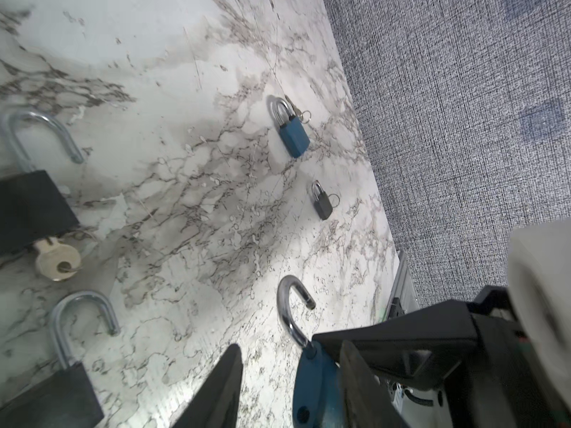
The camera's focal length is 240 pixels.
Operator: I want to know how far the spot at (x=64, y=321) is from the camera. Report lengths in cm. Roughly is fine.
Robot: Around 12 cm
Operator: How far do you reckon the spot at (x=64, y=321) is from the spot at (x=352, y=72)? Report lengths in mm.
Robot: Around 734 mm
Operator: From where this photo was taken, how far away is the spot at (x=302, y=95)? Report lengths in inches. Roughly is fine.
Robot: Around 15 in
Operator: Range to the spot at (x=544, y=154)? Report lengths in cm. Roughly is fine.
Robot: Around 51 cm
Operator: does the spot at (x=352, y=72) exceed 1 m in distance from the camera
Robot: No
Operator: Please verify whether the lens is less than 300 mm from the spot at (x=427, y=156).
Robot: No
